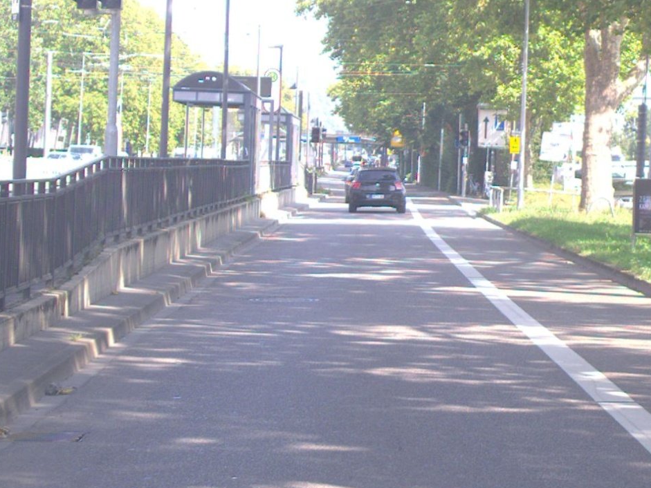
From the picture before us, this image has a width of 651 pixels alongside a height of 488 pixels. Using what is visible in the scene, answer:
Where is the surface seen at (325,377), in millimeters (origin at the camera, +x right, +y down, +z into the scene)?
(-1, 885, 15883)

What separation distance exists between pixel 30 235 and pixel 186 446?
5968 mm

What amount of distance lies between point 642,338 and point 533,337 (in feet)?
3.10

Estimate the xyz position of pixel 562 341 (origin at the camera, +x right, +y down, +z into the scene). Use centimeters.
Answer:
(191, 79, 1906)

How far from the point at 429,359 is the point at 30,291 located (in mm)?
3309

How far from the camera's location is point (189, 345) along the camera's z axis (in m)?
18.5

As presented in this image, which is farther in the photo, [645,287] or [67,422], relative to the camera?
[645,287]

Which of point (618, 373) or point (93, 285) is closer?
point (618, 373)

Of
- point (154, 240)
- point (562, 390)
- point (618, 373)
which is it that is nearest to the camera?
point (562, 390)

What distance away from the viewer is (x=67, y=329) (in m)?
17.9

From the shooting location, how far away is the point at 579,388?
15.2m

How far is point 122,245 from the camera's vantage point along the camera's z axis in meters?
23.9

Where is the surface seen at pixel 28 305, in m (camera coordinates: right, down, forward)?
(-2.15, 0.44, 17.30)

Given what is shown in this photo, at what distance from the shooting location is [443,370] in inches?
647

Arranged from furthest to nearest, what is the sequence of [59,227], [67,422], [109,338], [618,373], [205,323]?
[205,323], [59,227], [109,338], [618,373], [67,422]

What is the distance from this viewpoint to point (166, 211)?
29623mm

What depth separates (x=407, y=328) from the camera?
20.5m

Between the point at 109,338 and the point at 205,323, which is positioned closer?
the point at 109,338

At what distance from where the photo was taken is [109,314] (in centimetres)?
1981

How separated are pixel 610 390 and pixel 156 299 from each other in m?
7.73

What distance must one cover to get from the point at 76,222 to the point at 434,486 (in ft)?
33.9

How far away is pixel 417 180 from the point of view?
72.5 meters

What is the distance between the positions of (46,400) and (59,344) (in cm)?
251
